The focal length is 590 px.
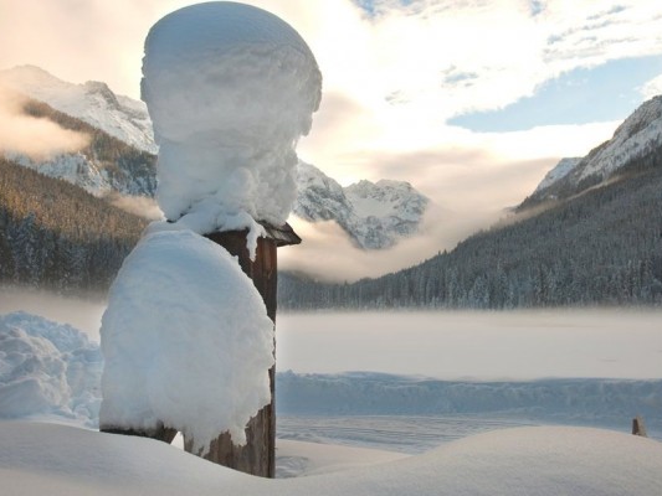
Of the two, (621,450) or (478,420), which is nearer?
(621,450)

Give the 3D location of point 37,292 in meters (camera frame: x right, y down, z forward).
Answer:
(-36.88, 5.54, 75.08)

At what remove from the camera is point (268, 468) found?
3850 millimetres

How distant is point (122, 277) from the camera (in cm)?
309

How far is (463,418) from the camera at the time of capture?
618 inches

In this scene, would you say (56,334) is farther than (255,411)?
Yes

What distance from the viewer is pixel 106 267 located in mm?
78992

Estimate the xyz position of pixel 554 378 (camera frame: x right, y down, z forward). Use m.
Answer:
(7.82, 4.58, 20.47)

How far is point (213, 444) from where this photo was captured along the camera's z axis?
10.9 ft

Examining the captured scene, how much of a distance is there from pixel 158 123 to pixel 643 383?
18.9 m

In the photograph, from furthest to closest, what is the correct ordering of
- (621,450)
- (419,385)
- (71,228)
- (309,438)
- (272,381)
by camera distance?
(71,228)
(419,385)
(309,438)
(272,381)
(621,450)

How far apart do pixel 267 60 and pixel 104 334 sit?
1.98 meters

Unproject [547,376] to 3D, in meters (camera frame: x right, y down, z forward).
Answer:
(7.90, 4.70, 21.41)

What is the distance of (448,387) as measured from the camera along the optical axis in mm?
18952

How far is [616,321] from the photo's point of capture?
3019 inches

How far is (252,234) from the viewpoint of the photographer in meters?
3.90

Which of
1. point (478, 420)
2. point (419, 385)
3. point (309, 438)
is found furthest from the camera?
point (419, 385)

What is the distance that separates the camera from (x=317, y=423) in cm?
1486

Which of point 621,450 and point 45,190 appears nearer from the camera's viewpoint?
point 621,450

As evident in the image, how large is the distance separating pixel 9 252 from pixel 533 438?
255 feet

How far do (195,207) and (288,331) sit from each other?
224 feet

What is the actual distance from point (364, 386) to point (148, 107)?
1631 centimetres

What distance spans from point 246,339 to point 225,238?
1.05m
